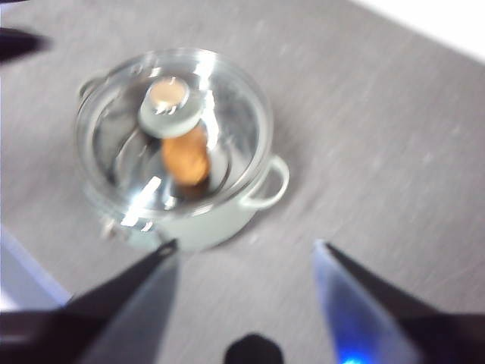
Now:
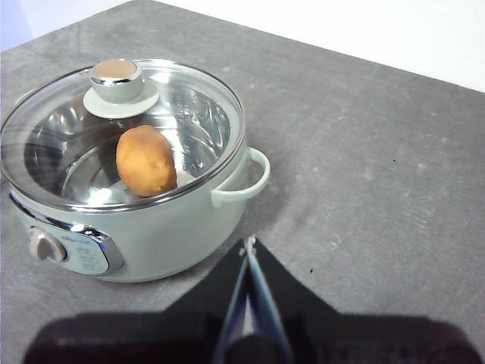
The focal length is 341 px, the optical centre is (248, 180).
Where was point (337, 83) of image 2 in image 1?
[368, 51]
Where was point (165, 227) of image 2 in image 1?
[203, 225]
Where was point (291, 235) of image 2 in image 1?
[301, 216]
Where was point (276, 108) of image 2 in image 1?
[304, 79]
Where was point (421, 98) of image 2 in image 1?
[449, 76]
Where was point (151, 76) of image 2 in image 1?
[190, 70]
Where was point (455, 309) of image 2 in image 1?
[421, 291]
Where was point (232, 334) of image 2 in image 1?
on the gripper
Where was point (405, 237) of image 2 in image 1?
[396, 227]
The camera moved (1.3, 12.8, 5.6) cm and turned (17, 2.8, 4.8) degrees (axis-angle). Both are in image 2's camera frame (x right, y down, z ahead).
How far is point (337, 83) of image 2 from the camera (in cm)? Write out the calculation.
Match in image 1: (368, 51)
Lens distortion: small
Corrected for the turn = (368, 51) rotated by (-17, -2.8, -4.8) degrees = (336, 151)
Shift in y = 151 - 83 = 68 px
Pixels from centre = 151 - 180 = -29 px
Depth = (focal length · move down - pixels from centre · move ahead) / shift = (341 · 12.8 - (-29) · 5.6) / 68 = (4364.8 - (-162.4)) / 68 = 4527.2 / 68 = 66.6 cm
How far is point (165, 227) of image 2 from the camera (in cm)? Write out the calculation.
Match in image 1: (203, 225)
Lens distortion: small
Corrected for the turn = (203, 225) rotated by (-17, -2.8, -4.8) degrees = (190, 341)
Shift in y = 341 - 227 = 114 px
Pixels from centre = 341 - 180 = 161 px
Depth = (focal length · move down - pixels from centre · move ahead) / shift = (341 · 12.8 - 161 · 5.6) / 114 = (4364.8 - 901.6) / 114 = 3463.2 / 114 = 30.4 cm
